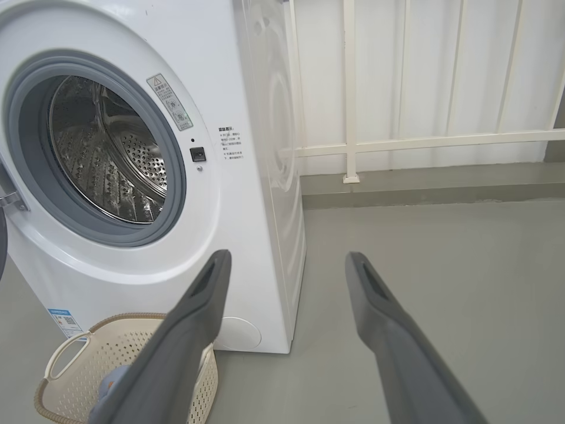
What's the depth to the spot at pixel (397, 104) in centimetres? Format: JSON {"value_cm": 112.6}
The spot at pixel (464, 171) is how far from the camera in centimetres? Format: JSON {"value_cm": 119.3}
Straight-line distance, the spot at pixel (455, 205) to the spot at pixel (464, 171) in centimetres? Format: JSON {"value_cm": 19.5}
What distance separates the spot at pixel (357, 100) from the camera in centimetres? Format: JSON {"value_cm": 115.0}
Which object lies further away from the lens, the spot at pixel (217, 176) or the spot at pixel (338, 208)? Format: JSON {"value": "spot at pixel (338, 208)"}
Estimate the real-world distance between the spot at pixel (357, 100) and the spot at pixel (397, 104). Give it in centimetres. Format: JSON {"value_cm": 15.3}
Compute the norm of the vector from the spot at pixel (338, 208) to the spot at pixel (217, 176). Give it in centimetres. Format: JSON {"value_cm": 83.6}
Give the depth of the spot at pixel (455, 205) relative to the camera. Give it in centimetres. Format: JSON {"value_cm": 109.7}
